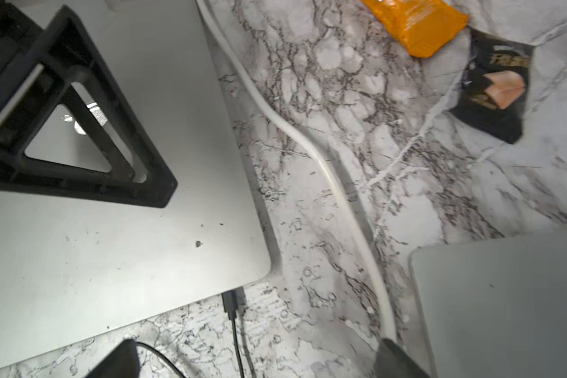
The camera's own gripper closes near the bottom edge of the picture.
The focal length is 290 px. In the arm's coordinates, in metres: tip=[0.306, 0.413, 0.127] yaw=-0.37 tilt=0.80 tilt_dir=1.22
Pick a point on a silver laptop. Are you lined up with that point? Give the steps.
Silver laptop: pixel (104, 265)
Where the gripper would land, going straight down: (263, 329)
Gap right in the picture ~ -0.111 m
Gap up in the picture ~ 0.037 m
Picture right, in the arm's axes = (cos(yaw), sin(yaw)) = (cos(-0.37), sin(-0.37)) = (0.932, -0.362)
Picture up, in the arm's axes = (-sin(yaw), cos(yaw)) = (0.362, 0.932)
Move = gap right * picture right + gap up * picture up = -0.111 * (0.932, -0.362) + 0.037 * (0.362, 0.932) = (-0.090, 0.075) m
Goal = tip + move = (0.306, 0.413) + (-0.090, 0.075) = (0.216, 0.488) m
Distance to move = sqrt((-0.090)**2 + 0.075**2) = 0.117 m
Lined up (within 0.02 m)? 0.117 >= 0.02, so no
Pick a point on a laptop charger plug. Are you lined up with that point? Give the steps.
Laptop charger plug: pixel (233, 301)
Where the gripper would land, going straight down: (263, 329)
Gap right in the picture ~ -0.020 m
Gap up in the picture ~ 0.017 m
Picture right, in the arm's axes = (cos(yaw), sin(yaw)) = (cos(-0.37), sin(-0.37)) = (0.932, -0.362)
Picture up, in the arm's axes = (-sin(yaw), cos(yaw)) = (0.362, 0.932)
Move = gap right * picture right + gap up * picture up = -0.020 * (0.932, -0.362) + 0.017 * (0.362, 0.932) = (-0.012, 0.023) m
Goal = tip + move = (0.306, 0.413) + (-0.012, 0.023) = (0.294, 0.436) m
Distance to move = sqrt((-0.012)**2 + 0.023**2) = 0.026 m
Lined up (within 0.02 m)? 0.026 >= 0.02, so no
